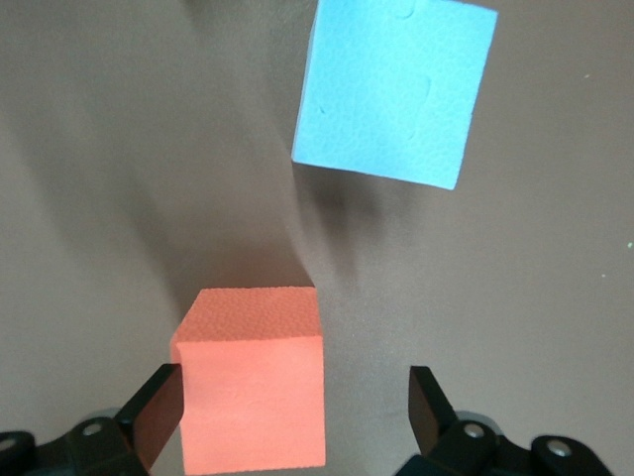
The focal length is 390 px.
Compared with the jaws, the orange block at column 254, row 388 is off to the left.
